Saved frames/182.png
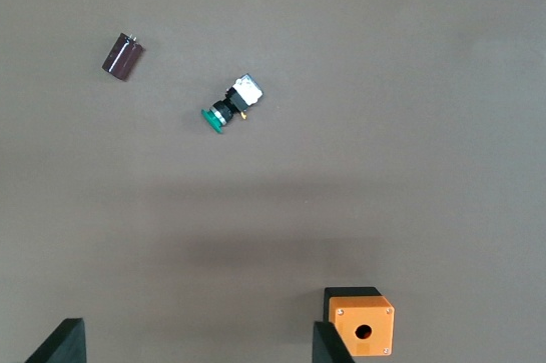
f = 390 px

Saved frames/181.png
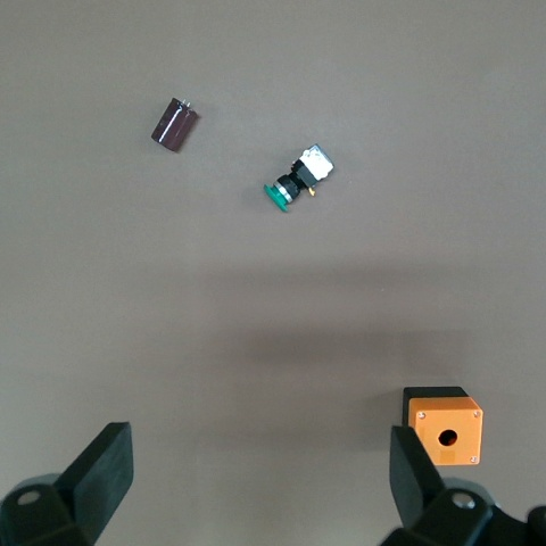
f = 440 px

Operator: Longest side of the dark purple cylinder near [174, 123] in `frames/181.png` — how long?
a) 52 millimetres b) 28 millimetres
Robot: a
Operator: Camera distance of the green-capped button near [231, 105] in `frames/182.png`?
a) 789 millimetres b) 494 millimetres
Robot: b
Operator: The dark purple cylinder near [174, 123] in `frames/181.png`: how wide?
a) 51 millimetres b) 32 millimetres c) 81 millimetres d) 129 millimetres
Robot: b
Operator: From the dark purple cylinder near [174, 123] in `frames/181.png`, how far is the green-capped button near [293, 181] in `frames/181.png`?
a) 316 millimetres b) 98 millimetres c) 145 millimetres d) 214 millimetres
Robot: c
